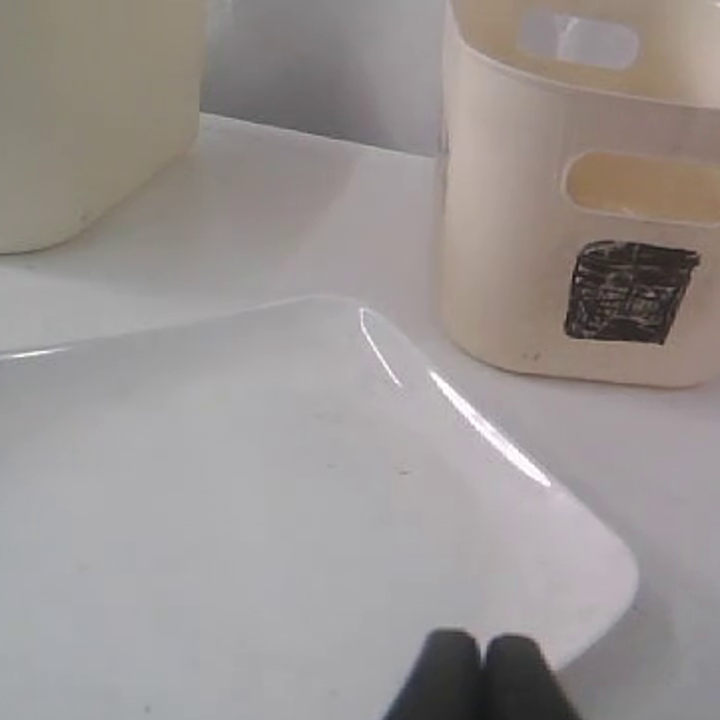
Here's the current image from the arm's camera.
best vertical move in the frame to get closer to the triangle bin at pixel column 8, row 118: up
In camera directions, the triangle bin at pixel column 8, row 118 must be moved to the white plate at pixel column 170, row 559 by 105 mm to the right, 191 mm down and 98 mm back.
